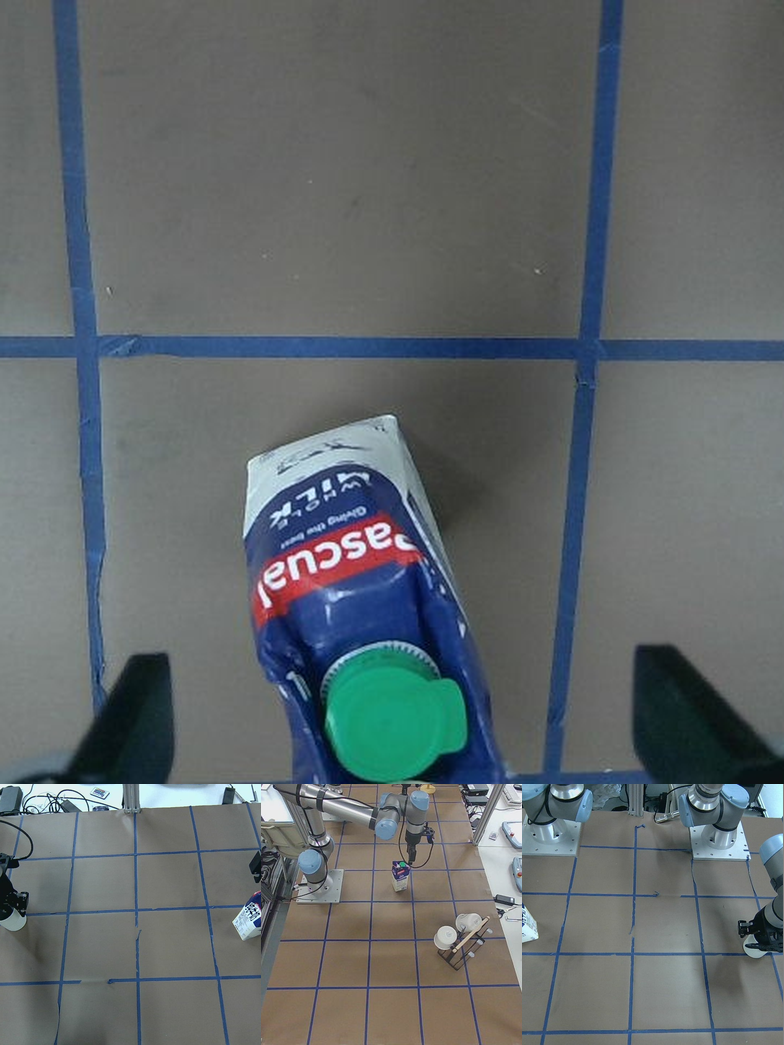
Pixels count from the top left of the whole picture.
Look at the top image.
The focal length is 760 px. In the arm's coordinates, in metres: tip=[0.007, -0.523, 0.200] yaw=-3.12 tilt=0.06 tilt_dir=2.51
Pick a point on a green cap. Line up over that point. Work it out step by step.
Green cap: pixel (387, 719)
Where the gripper would land: (379, 592)
Gap right in the picture ≈ 0.000 m
Gap up in the picture ≈ -0.026 m
Picture right, in the arm's axes = (cos(yaw), sin(yaw)) = (cos(-3.12), sin(-3.12)) = (-1.000, -0.022)
Picture up, in the arm's axes = (-sin(yaw), cos(yaw)) = (0.022, -1.000)
Move = gap right × picture right + gap up × picture up = 0.000 × (-1.000, -0.022) + (-0.026) × (0.022, -1.000) = (-0.001, 0.026) m
Target = tip + move = (0.007, -0.523) + (-0.001, 0.026) = (0.006, -0.497) m
Distance to move = √((-0.001)² + 0.026²) = 0.026 m
Lined up to begin with (within 0.02 m)? 0.026 ≥ 0.02, so no
